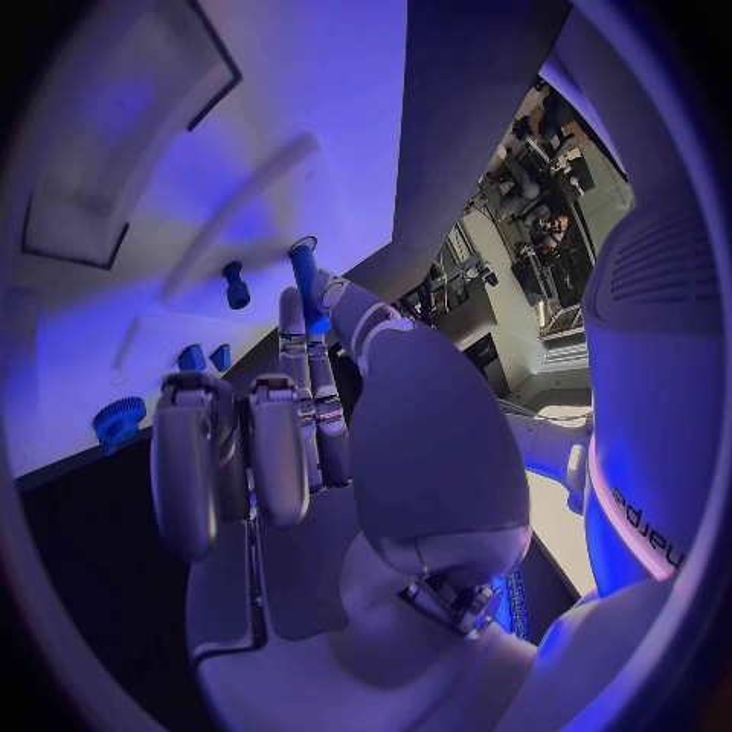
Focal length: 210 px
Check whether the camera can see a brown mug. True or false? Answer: False.
How far is the spot at 308,200 from the blue peg near 305,278? [centimeters] Leave out the unit. If it isn't there, say not visible. Answer: 4.0
